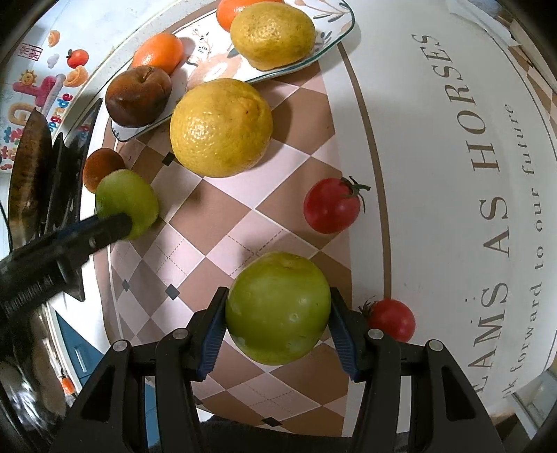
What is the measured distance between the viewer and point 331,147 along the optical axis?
12.5 cm

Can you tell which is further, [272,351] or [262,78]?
[262,78]

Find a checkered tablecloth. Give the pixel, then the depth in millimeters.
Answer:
(243, 223), 144 millimeters

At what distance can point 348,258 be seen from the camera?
0.122 metres

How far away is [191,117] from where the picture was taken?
9.0cm

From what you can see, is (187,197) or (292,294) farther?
(187,197)

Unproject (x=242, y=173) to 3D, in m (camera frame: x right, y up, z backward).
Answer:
(-0.024, 0.044, -0.145)

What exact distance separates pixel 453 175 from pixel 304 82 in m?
0.124

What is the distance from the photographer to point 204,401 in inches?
6.26

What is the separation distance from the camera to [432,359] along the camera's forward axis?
5.5 centimetres

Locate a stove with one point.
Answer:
(27,163)

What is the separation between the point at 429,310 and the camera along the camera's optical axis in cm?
10.4

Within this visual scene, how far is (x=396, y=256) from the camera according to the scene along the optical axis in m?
0.112

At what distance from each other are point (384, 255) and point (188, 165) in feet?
0.405

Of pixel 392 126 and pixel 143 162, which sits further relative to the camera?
pixel 143 162

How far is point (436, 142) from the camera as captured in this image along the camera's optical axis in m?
0.102

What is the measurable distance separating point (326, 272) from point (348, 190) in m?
0.052

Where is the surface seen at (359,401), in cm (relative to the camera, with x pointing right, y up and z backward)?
(6.1, -12.2, -11.5)

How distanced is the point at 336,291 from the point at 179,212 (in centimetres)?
13.4
